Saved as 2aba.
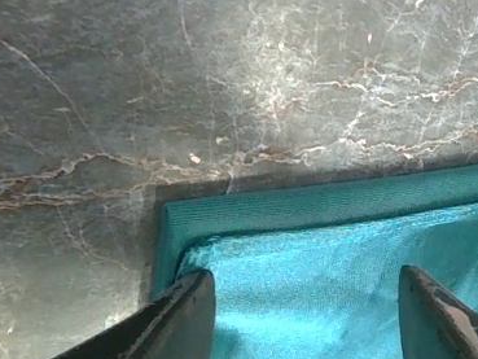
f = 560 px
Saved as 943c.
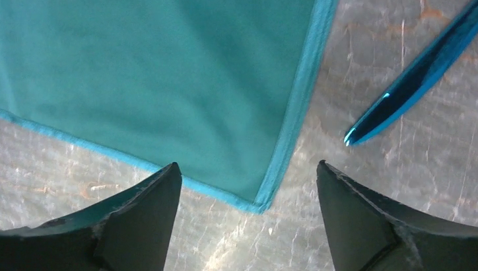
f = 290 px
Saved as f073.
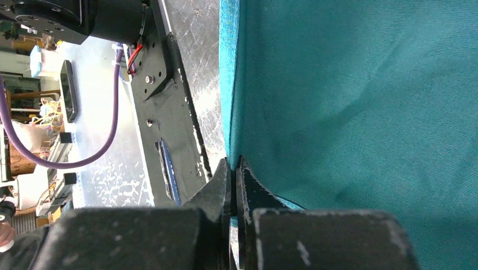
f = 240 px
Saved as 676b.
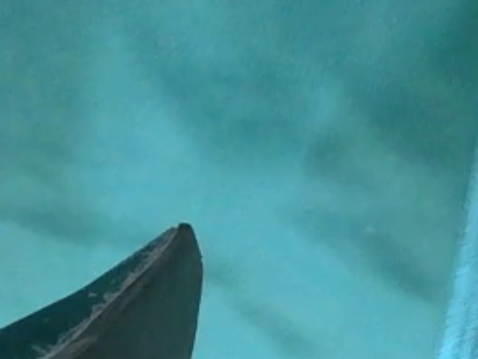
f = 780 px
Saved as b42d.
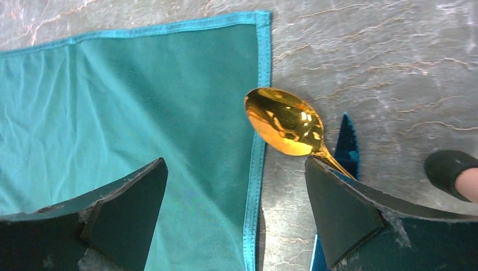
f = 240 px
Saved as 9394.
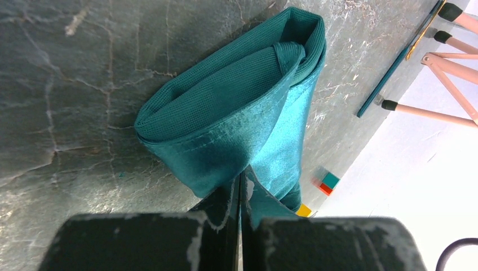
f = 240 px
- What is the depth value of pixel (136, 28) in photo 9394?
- The camera sees pixel (136, 28) in photo 9394 at a depth of 65 millimeters.
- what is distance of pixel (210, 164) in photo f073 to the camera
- Seen from the camera, pixel (210, 164) in photo f073 lies at a depth of 235 millimeters.
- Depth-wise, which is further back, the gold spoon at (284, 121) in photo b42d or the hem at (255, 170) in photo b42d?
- Of the gold spoon at (284, 121) in photo b42d and the hem at (255, 170) in photo b42d, the one farther from the camera is the hem.
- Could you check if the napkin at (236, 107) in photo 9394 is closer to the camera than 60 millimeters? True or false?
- false
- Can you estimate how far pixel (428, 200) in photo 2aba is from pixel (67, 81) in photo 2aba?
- The segment joining pixel (67, 81) in photo 2aba and pixel (428, 200) in photo 2aba has a length of 120 millimeters.
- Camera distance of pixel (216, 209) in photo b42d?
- Pixel (216, 209) in photo b42d is at a depth of 189 millimeters.
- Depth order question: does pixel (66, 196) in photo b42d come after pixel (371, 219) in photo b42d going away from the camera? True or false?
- true
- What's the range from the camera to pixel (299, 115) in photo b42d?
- The estimated depth of pixel (299, 115) in photo b42d from the camera is 144 millimeters.
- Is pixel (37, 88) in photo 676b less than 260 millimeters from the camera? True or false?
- true
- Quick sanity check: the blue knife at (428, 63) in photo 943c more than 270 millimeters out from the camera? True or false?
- false
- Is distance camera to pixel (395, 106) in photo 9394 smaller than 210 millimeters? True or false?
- false
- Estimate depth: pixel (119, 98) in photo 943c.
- Pixel (119, 98) in photo 943c has a depth from the camera of 222 millimeters.
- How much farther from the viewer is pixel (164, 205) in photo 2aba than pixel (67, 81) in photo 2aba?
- Pixel (164, 205) in photo 2aba is more remote from the camera than pixel (67, 81) in photo 2aba by 26 millimeters.
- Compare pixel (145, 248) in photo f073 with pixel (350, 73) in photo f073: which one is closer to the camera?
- Weighing pixel (145, 248) in photo f073 against pixel (350, 73) in photo f073 for camera distance, the nearer is pixel (145, 248) in photo f073.
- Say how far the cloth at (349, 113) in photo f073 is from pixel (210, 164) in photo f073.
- The segment joining the cloth at (349, 113) in photo f073 and pixel (210, 164) in photo f073 has a length of 137 millimeters.
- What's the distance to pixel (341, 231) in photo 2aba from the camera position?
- Seen from the camera, pixel (341, 231) in photo 2aba lies at a depth of 161 millimeters.
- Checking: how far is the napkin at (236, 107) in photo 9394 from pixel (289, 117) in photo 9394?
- A straight line from the napkin at (236, 107) in photo 9394 to pixel (289, 117) in photo 9394 would be 52 millimeters long.
